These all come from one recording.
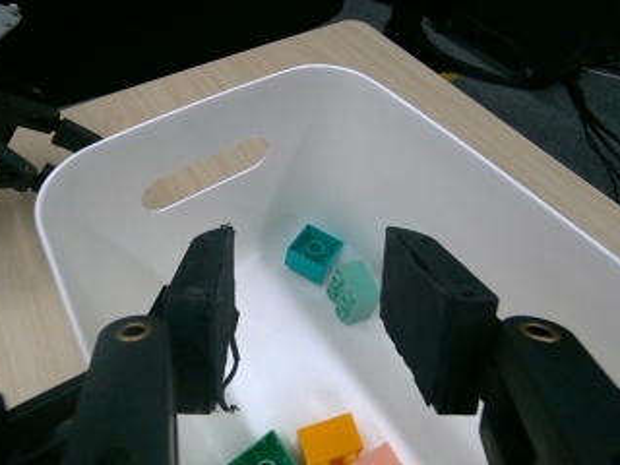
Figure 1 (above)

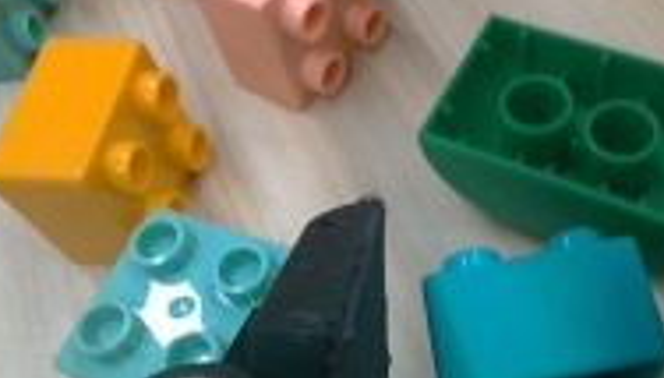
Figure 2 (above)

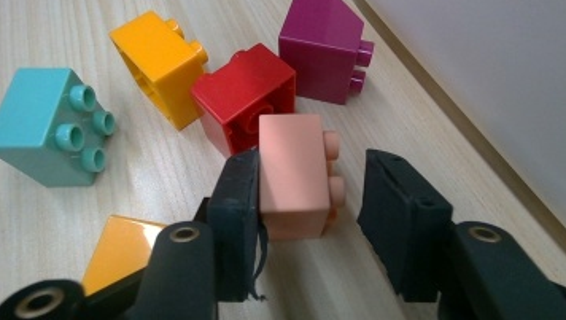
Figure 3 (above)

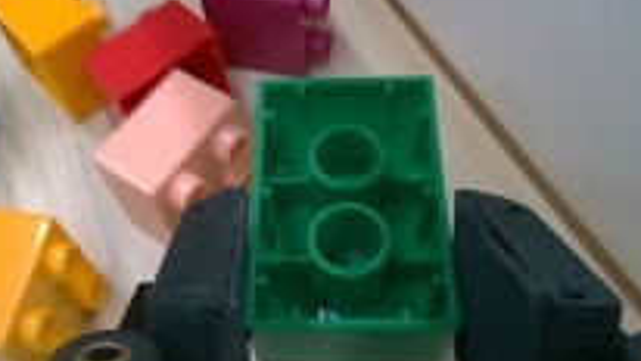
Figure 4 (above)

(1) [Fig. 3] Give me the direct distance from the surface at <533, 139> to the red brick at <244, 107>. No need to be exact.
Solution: 4 in
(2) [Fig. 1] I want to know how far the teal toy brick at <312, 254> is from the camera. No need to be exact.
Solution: 12 in
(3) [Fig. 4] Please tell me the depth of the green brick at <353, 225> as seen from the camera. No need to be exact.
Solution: 4 in
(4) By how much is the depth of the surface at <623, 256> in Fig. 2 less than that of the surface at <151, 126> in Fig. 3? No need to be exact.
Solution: 2 in
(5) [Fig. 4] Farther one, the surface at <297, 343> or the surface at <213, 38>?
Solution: the surface at <213, 38>
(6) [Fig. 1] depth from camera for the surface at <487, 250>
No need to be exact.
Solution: 9 in
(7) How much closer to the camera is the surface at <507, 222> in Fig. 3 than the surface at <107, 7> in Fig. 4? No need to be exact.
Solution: 4 in
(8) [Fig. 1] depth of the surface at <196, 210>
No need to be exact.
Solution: 10 in
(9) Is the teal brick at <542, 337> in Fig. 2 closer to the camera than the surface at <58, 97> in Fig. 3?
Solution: yes
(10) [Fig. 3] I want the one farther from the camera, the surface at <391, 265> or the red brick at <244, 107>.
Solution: the red brick at <244, 107>
